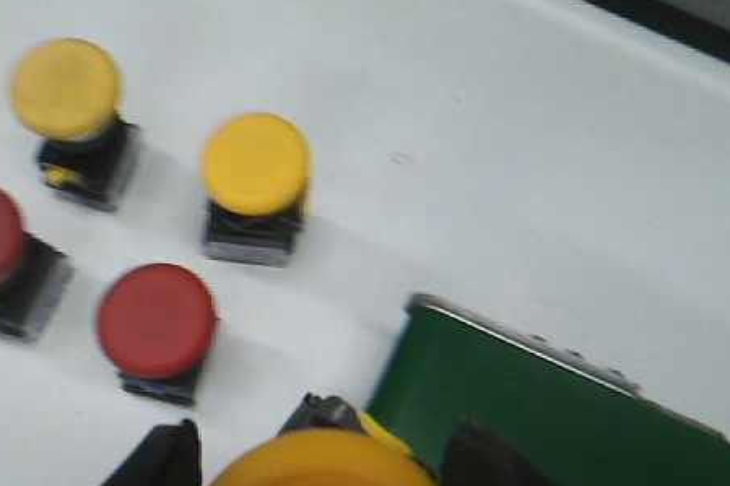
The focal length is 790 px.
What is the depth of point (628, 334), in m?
0.35
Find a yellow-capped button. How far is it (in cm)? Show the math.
Position in the image: (67, 80)
Opposite edges: (12, 88), (119, 88)
Size in pixels = 119 - 12 = 107 px
True size ≈ 3.6 cm
Depth = focal length · true size / size in pixels = 790 · 3.6 / 107 = 26.6 cm
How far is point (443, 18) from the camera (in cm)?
38.2
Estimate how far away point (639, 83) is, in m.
0.38
